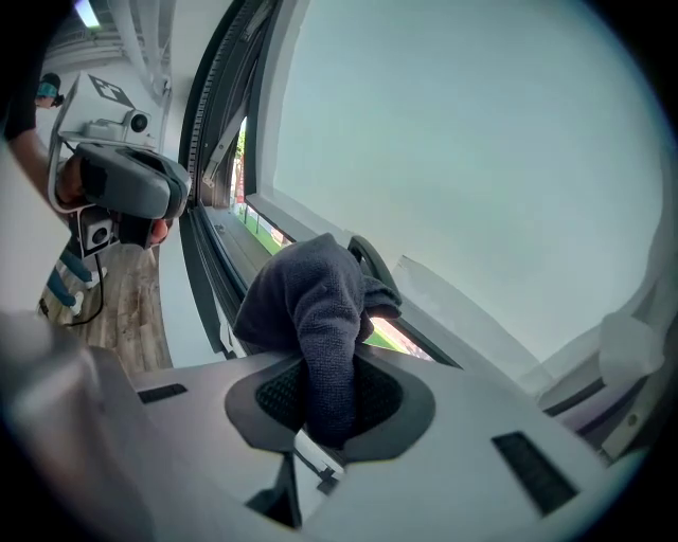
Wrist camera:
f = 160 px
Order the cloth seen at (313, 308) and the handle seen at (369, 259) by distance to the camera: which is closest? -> cloth
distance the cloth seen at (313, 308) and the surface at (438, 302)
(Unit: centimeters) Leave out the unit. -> 19
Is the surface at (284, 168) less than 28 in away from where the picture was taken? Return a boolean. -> True
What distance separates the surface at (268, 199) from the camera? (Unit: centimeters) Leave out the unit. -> 40
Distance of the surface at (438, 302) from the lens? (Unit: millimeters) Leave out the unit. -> 198
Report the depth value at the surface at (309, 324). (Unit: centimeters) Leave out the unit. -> 8
